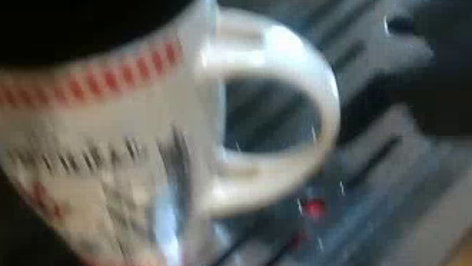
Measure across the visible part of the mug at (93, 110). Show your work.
Actual size ≈ 8.5 cm
Edge pixels: (11, 185), (217, 0)
Size in pixels = √((217 - 11)² + (185 - 0)²) = 277 px
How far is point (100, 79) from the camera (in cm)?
22.6
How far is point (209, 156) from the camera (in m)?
0.272
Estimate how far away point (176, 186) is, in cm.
26.8
